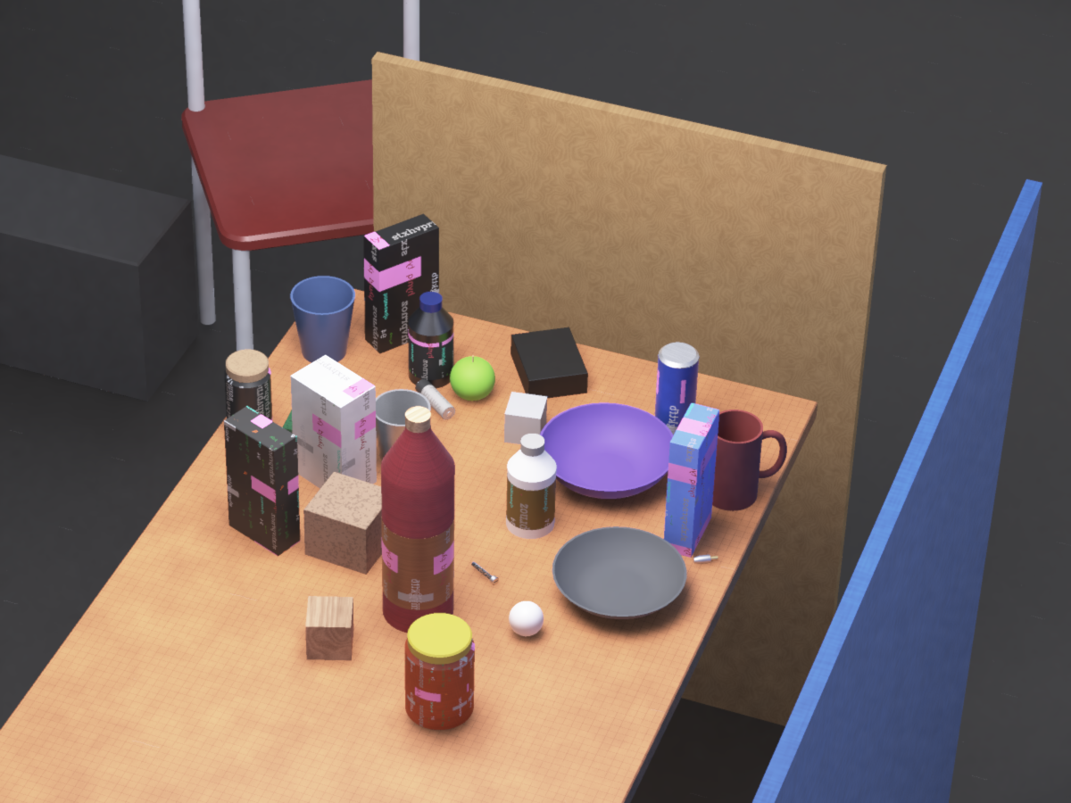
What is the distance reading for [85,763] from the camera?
3651 mm

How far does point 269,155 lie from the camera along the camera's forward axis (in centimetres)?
526.8

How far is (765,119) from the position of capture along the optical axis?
622.2 centimetres

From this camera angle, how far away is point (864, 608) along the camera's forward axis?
331.5 centimetres

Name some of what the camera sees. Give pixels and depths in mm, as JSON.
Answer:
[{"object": "box", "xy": [398, 278], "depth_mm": 4211}, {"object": "cube", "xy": [329, 628], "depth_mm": 3764}]

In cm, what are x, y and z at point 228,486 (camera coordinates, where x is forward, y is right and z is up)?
(394.1, -38.6, -10.7)

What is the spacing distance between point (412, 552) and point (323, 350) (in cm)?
55.4

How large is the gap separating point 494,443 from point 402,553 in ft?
1.321

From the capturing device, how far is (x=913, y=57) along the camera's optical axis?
641.3cm

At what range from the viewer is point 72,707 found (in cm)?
372.3

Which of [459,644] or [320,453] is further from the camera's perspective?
[320,453]

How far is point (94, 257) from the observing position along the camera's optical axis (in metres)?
5.313

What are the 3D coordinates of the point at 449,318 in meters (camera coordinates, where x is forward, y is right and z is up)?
(4.173, -0.115, 0.110)

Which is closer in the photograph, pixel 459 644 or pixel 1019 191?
pixel 459 644

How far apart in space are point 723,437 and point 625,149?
1.679ft

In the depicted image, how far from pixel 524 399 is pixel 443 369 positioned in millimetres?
138

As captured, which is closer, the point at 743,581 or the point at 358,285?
the point at 743,581

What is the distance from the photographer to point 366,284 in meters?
4.228
